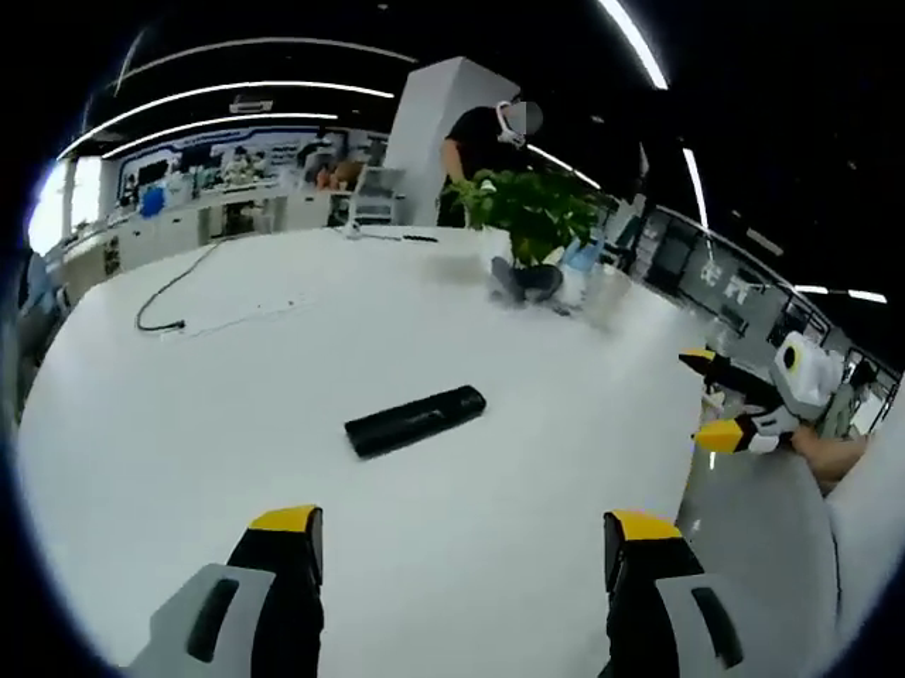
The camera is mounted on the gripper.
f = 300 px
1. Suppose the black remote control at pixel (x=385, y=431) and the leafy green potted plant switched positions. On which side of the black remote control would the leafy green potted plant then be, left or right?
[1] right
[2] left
[2]
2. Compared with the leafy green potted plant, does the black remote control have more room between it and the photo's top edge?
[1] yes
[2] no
[1]
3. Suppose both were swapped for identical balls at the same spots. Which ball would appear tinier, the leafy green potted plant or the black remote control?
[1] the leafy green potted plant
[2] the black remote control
[1]
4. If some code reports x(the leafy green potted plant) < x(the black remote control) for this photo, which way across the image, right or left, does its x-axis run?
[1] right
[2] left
[2]
